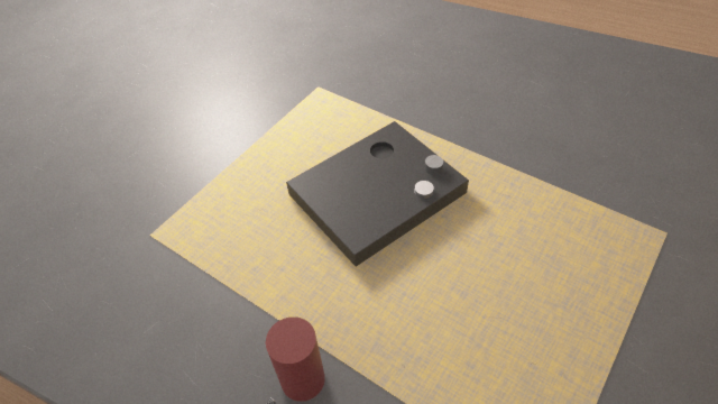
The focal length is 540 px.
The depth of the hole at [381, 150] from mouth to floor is 0.006 m.
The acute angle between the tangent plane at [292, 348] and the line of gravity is 90 deg.
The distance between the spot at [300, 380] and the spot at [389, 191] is 0.210 m.
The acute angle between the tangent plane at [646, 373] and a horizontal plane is 0 deg.
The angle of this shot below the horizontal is 50 deg.
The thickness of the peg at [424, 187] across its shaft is 0.018 m.
